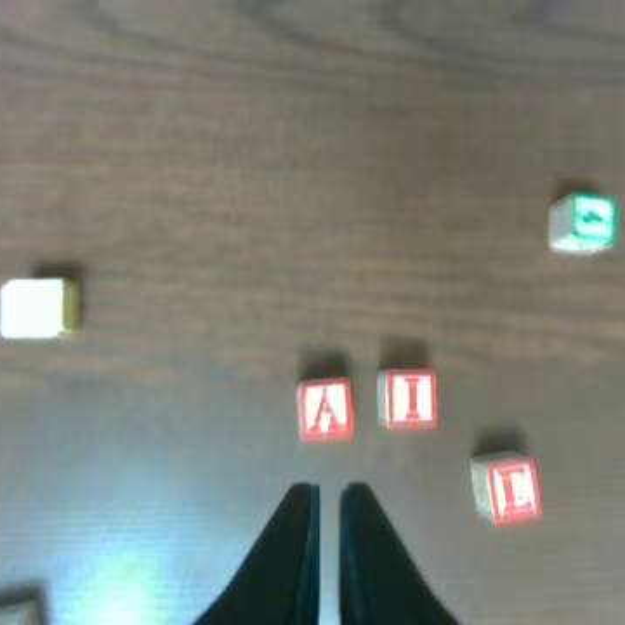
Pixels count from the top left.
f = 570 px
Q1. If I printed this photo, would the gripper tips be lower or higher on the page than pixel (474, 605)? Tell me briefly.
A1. In the photo, the gripper tips appear higher than pixel (474, 605).

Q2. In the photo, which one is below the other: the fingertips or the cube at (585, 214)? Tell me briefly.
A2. In the photo, the fingertips are below the cube at (585, 214).

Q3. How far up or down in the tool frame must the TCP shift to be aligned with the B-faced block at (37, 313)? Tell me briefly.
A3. The gripper should go 69 mm down.

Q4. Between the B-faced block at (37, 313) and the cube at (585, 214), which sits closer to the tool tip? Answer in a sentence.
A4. Of the B-faced block at (37, 313) and the cube at (585, 214), the one closer to the gripper's fingertips is the B-faced block.

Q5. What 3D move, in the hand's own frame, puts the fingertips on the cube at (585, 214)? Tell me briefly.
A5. It's 165 mm right, 29 mm down and 279 mm forward.

